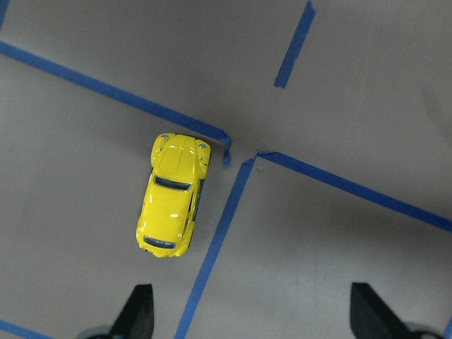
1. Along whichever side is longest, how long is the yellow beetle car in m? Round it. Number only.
0.09
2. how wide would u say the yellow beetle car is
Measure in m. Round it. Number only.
0.04
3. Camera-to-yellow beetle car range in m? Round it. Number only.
0.23
